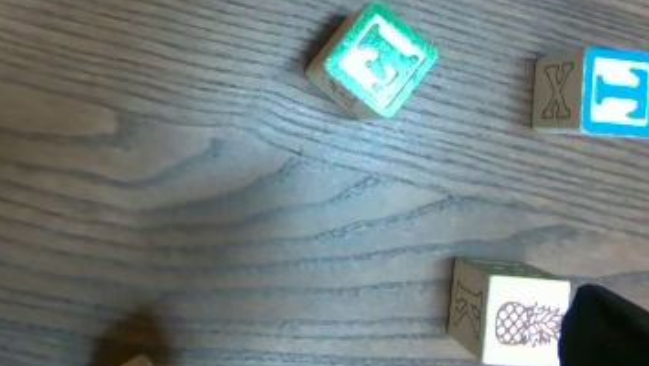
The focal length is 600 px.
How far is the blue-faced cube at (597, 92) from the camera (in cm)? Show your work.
True span ≈ 3.1 cm
Endpoints: (594, 134), (601, 49)
Span in pixels = sqrt((601 - 594)^2 + (134 - 49)^2) = 85 px
Depth = focal length * true span / span in pixels = 600 * 3.1 / 85 = 21.9 cm
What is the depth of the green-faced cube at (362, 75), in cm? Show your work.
True span ≈ 3.5 cm
Endpoints: (340, 103), (404, 26)
Span in pixels = sqrt((404 - 340)^2 + (103 - 26)^2) = 100 px
Depth = focal length * true span / span in pixels = 600 * 3.5 / 100 = 21.0 cm
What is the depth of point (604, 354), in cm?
8.3
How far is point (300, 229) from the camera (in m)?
0.228
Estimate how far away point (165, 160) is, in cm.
22.4
